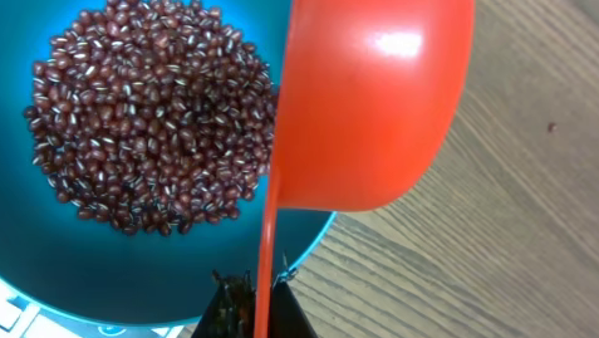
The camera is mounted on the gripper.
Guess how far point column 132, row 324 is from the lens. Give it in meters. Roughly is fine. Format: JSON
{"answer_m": 0.15}

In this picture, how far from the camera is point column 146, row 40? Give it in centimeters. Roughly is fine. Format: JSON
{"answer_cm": 19}

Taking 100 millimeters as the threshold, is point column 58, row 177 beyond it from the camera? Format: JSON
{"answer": true}

